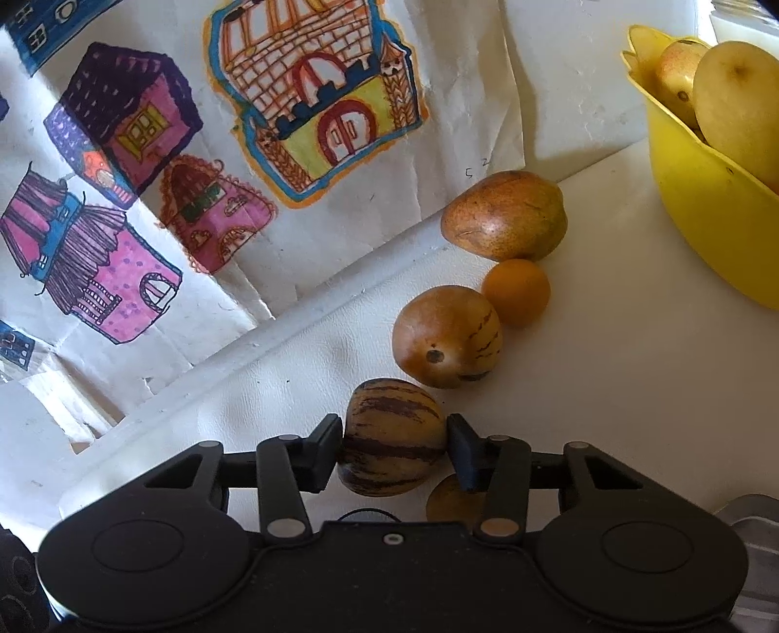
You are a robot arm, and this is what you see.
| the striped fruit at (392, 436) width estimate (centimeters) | 3.6 |
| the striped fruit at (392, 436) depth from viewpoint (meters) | 0.118 |
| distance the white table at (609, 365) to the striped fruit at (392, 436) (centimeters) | 11.3 |
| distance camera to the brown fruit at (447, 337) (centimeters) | 15.1 |
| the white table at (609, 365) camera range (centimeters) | 15.5 |
